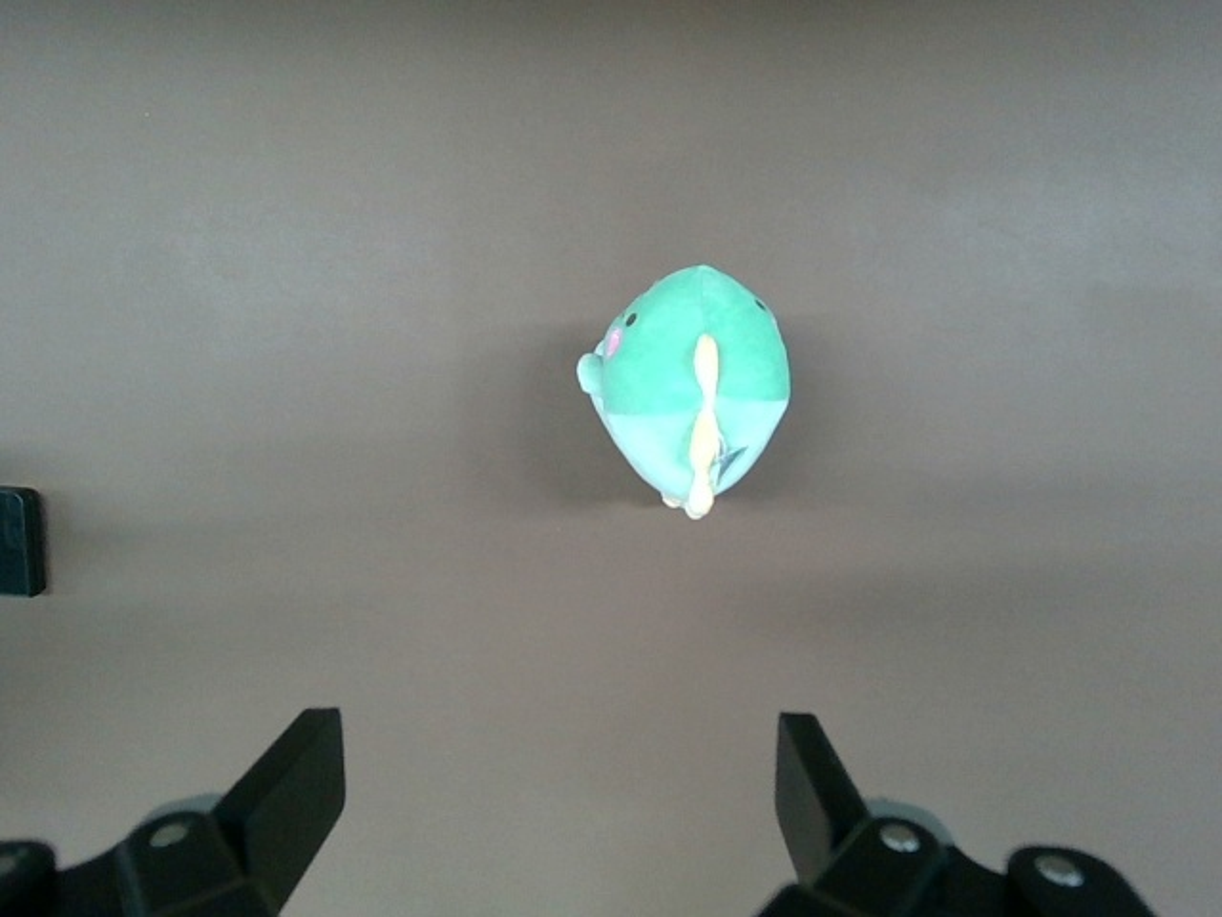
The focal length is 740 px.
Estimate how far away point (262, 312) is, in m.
0.545
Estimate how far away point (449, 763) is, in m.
0.598
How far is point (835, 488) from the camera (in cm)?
56.0
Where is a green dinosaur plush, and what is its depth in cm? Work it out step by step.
Position in the image: (688, 384)
Opposite edges: (623, 455), (769, 309)
Span in the image = sqrt((769 - 623)^2 + (455 - 309)^2) = 206 px
Physical span ≈ 11.1 cm
Distance from the camera = focal length * physical span / span in the image = 740 * 11.1 / 206 = 39.9 cm
